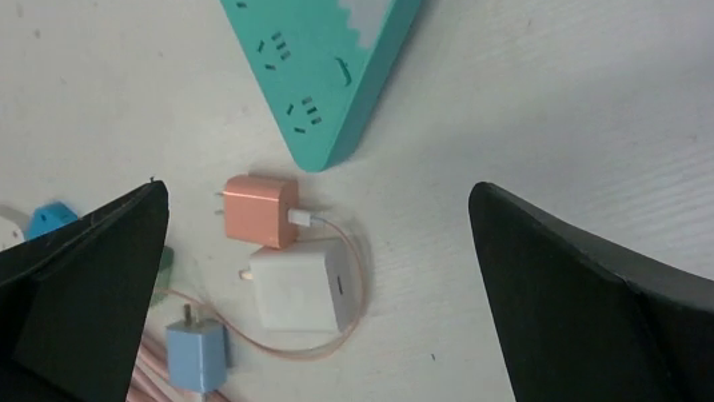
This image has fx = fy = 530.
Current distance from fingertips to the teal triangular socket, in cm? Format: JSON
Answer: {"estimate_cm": 15.8}
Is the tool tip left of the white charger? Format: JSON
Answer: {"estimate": false}
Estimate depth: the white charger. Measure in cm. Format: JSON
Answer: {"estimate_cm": 32.4}
